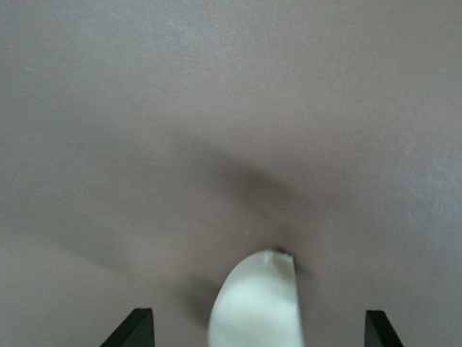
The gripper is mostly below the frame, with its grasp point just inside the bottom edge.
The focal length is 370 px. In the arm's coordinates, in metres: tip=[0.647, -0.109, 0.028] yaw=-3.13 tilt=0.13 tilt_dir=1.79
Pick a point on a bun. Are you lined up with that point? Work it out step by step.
Bun: pixel (258, 327)
Spot straight below the gripper: (258, 332)
Error right in the image ≈ 0.000 m
Error up in the image ≈ 0.004 m
Image right, in the arm's axes = (cos(yaw), sin(yaw)) = (cos(-3.13), sin(-3.13)) = (-1.000, -0.012)
Image up, in the arm's axes = (-sin(yaw), cos(yaw)) = (0.012, -1.000)
Move = error right · image right + error up · image up = 0.000 · (-1.000, -0.012) + 0.004 · (0.012, -1.000) = (0.000, -0.004) m
Goal = tip + move = (0.647, -0.109) + (0.000, -0.004) = (0.647, -0.113) m
Length of the move = √(0.000² + (-0.004)²) = 0.004 m
Lined up (within 0.02 m)? 0.004 < 0.02, so yes
